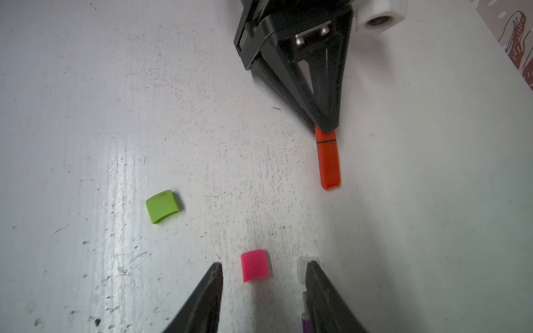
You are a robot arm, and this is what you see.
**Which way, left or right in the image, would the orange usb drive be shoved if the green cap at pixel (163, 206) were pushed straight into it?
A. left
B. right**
B

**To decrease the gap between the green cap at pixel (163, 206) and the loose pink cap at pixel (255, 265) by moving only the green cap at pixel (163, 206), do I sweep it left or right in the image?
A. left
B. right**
B

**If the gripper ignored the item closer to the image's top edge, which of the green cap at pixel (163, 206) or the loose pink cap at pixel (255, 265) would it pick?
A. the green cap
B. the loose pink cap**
B

